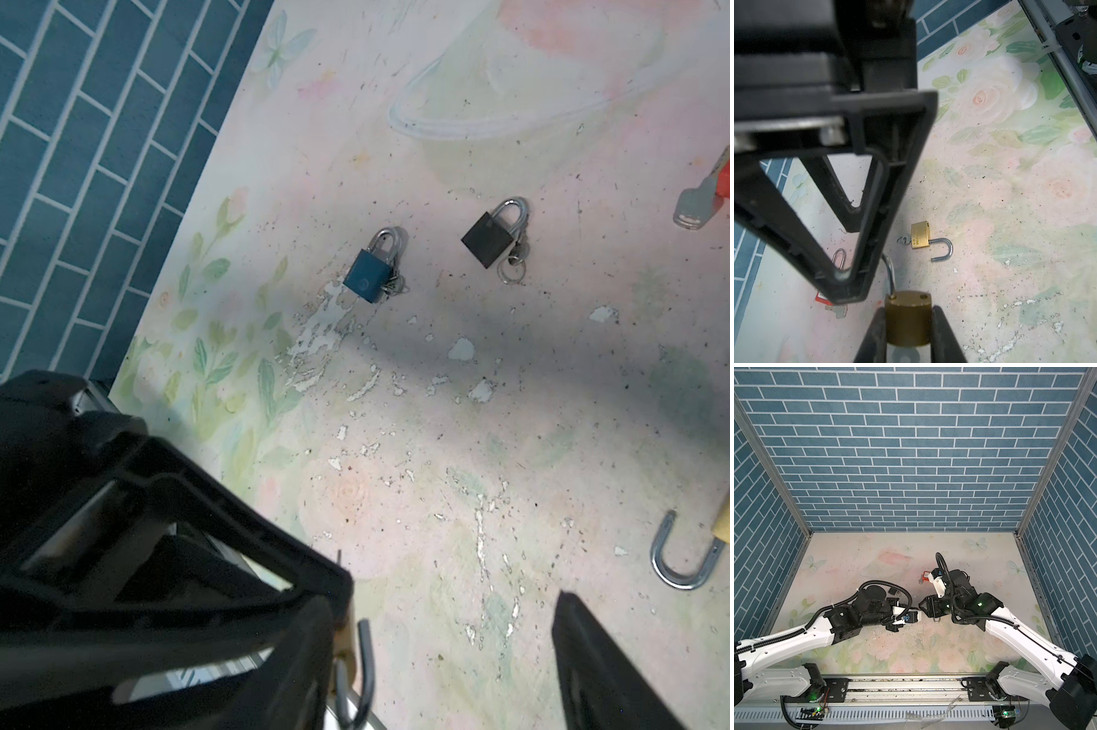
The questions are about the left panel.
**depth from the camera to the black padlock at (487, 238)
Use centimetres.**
Approximately 30.1cm

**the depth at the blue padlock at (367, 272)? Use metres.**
Approximately 0.367m

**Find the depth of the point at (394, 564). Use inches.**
Approximately 11.9in

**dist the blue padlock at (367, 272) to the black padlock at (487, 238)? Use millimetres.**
Approximately 111mm

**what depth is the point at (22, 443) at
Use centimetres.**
Approximately 11.6cm

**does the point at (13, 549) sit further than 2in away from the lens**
Yes

